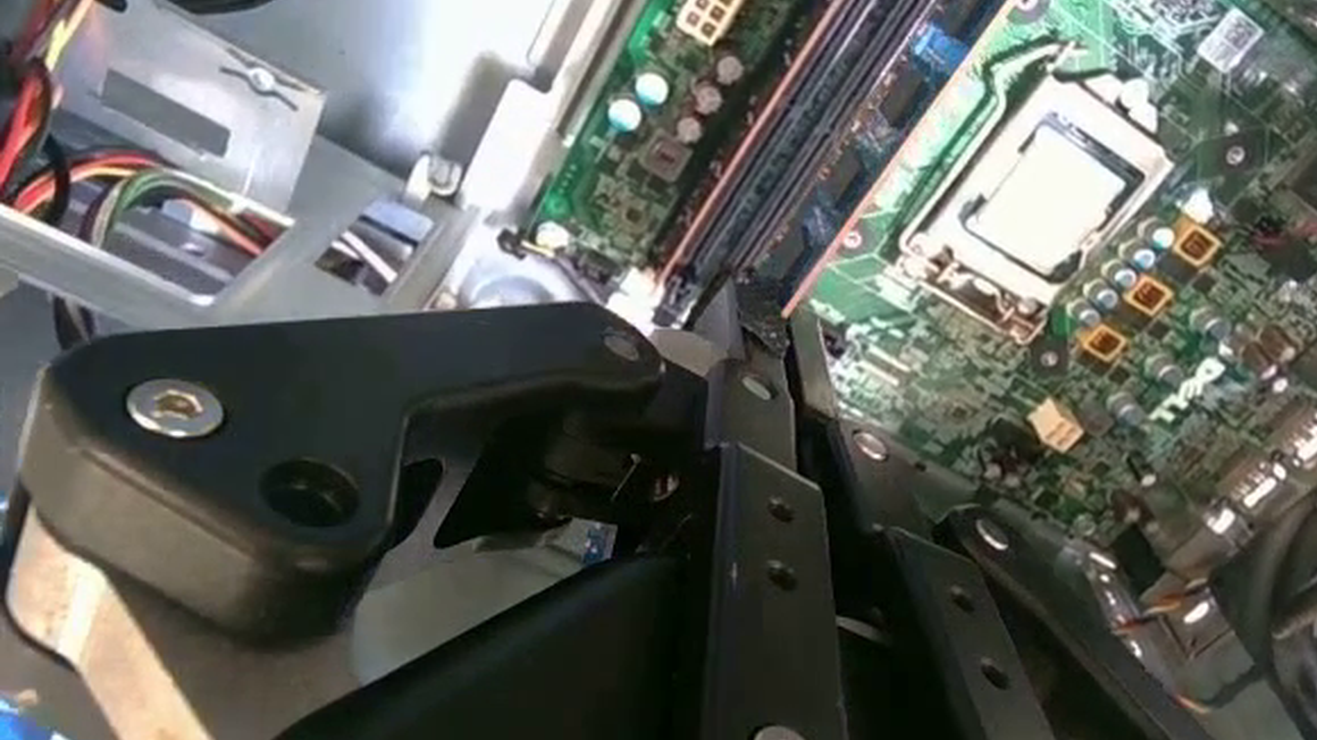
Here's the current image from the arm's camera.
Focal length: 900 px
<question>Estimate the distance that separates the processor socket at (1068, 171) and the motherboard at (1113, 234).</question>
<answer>approx 2.4 centimetres</answer>
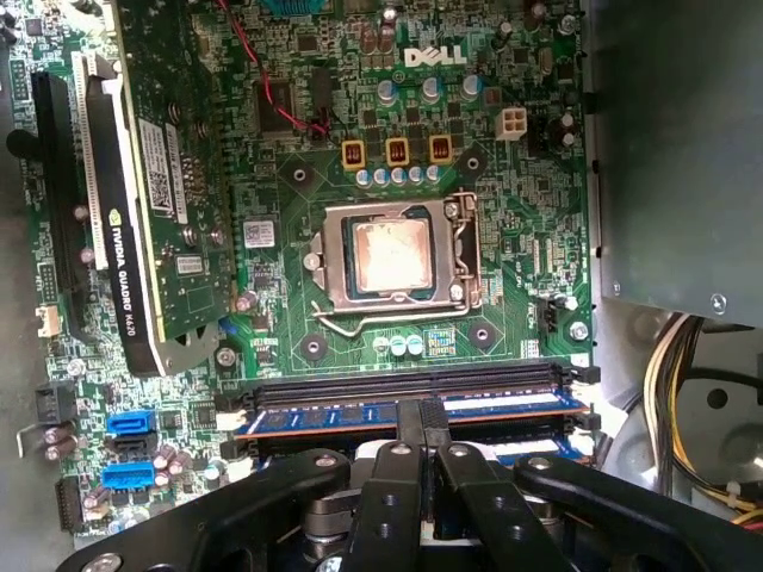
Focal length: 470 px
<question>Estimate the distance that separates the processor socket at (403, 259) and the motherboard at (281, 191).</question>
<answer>approx 6.0 centimetres</answer>
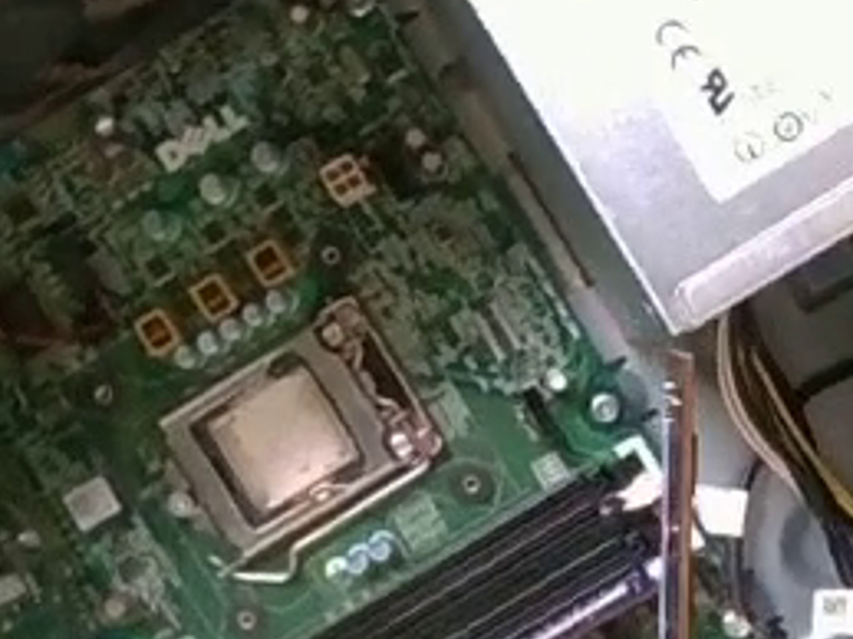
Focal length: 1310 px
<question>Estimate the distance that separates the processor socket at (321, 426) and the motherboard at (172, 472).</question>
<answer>approx 4.4 centimetres</answer>
